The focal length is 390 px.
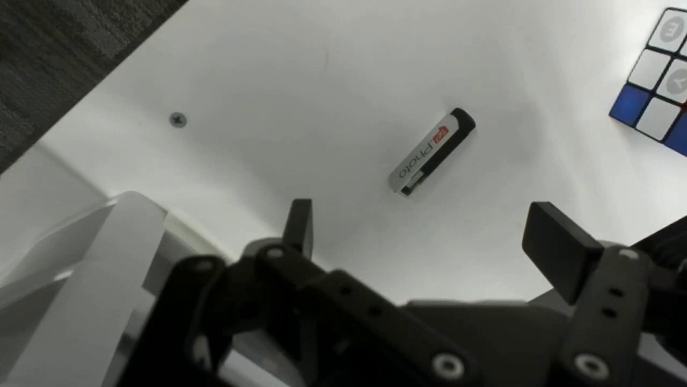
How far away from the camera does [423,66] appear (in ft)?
0.646

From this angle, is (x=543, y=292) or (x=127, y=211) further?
(x=543, y=292)

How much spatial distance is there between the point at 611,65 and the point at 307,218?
18.7 cm

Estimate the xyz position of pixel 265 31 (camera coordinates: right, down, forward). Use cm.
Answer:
(-3.6, -7.4, 17.9)

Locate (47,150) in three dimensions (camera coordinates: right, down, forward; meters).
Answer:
(-0.146, -0.022, 0.193)

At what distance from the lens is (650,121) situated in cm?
19.7

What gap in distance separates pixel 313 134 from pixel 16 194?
15.6 cm

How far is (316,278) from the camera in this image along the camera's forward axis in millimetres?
95

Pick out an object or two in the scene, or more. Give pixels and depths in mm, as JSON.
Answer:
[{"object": "slim black-and-grey stick", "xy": [432, 152], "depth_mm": 212}]

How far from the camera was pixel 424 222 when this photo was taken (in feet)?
0.817

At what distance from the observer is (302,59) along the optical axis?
0.187 m

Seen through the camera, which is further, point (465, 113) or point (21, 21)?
point (21, 21)

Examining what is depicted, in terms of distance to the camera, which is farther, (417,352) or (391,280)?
(391,280)

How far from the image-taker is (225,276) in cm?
10.5

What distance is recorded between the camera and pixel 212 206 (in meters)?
0.222

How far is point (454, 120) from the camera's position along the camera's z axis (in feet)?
0.689

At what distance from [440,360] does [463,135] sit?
160 mm

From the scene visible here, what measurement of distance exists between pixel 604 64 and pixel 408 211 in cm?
13.1
